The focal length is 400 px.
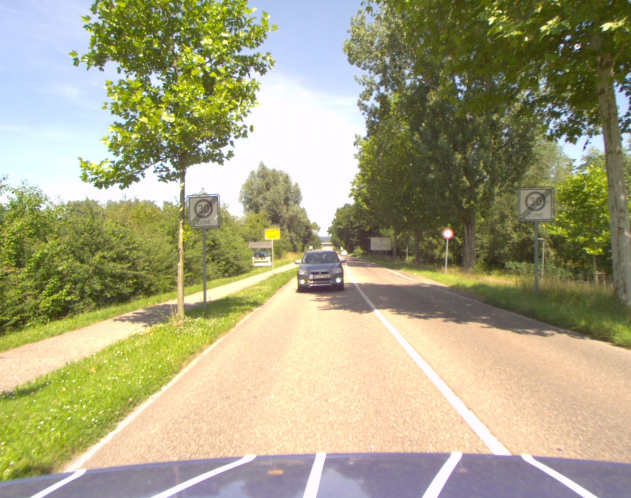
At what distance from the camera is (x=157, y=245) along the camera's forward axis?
704 inches

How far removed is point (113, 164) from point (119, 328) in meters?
4.29

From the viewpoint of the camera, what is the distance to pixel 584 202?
728 inches

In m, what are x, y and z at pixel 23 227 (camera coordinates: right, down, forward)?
(-8.63, -0.65, 11.96)

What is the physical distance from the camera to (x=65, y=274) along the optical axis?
12.5 metres

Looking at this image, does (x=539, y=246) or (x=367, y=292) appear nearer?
(x=367, y=292)

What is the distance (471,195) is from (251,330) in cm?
2387

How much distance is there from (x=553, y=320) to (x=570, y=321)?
1.59 ft

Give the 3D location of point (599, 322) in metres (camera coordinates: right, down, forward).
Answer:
(5.22, 1.36, 7.28)

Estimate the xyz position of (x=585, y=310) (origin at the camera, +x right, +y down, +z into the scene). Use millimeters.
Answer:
(5612, 1288, 8226)

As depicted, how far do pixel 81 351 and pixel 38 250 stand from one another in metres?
5.89

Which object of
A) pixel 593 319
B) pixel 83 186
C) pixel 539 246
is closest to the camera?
pixel 593 319

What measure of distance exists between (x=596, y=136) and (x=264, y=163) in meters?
73.6

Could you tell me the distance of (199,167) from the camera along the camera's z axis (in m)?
8.67

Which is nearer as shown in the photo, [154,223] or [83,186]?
[83,186]

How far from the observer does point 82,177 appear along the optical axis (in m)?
8.40

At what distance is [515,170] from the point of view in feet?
98.8

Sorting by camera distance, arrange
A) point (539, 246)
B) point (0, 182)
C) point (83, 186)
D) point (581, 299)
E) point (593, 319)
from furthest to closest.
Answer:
1. point (539, 246)
2. point (0, 182)
3. point (581, 299)
4. point (83, 186)
5. point (593, 319)

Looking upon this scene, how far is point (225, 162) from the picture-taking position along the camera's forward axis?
9044 mm

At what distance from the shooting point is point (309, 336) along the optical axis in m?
7.85

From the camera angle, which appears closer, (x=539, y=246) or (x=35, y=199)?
(x=35, y=199)

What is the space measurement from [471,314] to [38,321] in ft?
38.0

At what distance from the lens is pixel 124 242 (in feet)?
49.0
